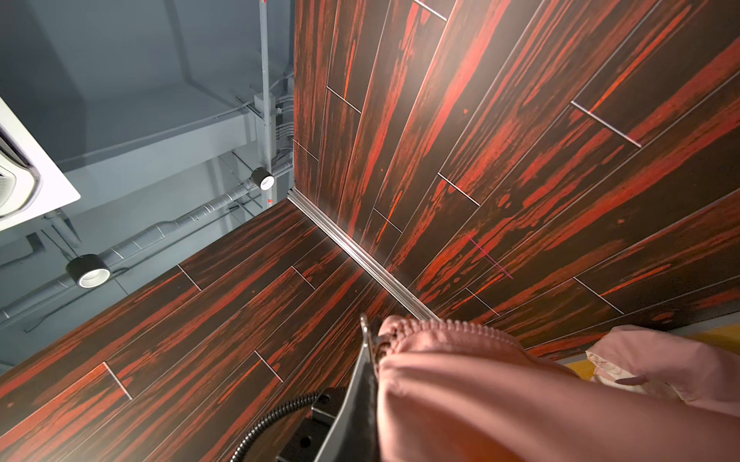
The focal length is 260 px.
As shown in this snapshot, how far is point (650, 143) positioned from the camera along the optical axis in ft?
1.174

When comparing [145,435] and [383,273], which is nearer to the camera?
[145,435]

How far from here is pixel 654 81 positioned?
0.327m

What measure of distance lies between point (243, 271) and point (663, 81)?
0.950m

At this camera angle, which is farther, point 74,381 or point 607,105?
point 74,381

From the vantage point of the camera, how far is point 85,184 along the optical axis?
1665mm

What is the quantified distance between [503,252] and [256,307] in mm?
682

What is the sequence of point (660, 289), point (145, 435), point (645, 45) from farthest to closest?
point (145, 435), point (660, 289), point (645, 45)

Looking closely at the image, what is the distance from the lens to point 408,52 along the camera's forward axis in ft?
1.576

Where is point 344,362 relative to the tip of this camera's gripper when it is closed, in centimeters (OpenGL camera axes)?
(-9.4, -31.4, -65.9)

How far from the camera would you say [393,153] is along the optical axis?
619mm

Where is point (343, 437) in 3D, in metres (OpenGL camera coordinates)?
(-0.008, -0.046, -0.061)

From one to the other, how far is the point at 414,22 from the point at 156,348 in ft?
2.891

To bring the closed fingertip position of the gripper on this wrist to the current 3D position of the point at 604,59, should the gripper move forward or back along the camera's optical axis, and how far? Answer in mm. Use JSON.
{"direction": "forward", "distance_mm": 248}

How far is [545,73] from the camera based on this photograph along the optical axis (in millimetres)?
383

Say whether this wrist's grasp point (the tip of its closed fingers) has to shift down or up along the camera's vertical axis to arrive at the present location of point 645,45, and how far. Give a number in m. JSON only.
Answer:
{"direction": "up", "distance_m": 0.261}

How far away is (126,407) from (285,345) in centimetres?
33.8

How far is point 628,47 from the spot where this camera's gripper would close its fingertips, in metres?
0.473

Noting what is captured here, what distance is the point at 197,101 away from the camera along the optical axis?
2235 millimetres

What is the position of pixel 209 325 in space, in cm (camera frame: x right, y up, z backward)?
(-45.1, -24.3, -69.5)

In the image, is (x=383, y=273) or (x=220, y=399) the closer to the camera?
(x=220, y=399)

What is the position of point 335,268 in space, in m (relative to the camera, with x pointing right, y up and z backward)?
(-0.145, -0.130, -0.906)

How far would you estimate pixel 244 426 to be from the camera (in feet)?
2.003

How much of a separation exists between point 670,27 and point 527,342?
642 millimetres

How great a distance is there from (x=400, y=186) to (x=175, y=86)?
8.557 ft

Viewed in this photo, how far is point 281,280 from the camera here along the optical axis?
820mm

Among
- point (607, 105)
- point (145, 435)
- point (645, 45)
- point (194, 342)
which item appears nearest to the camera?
point (645, 45)
